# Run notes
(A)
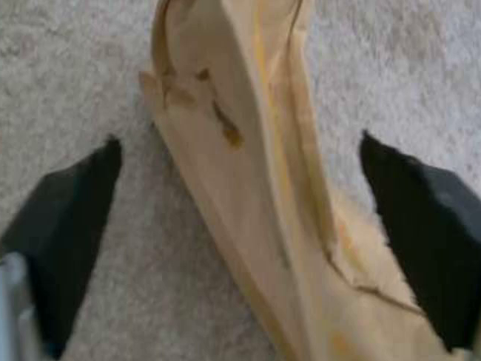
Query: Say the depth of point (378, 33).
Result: That's 25.0cm.
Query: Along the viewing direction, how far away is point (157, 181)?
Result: The camera is 15.4cm from point (157, 181).
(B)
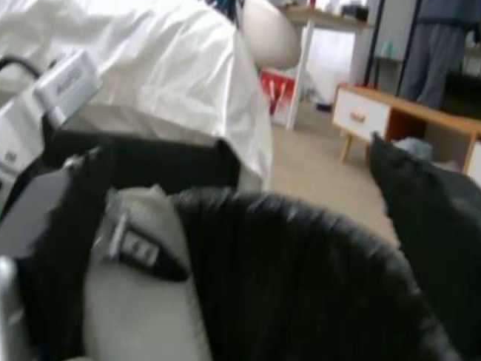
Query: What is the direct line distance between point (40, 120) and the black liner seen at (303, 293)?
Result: It's about 20.1cm.
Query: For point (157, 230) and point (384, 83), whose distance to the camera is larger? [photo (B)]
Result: point (384, 83)
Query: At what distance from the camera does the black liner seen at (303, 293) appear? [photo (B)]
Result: Around 26.6cm.
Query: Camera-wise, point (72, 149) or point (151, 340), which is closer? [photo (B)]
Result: Closer: point (151, 340)
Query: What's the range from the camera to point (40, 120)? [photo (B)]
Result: 22.2cm or so.
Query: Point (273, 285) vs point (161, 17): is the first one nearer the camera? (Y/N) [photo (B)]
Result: Y.
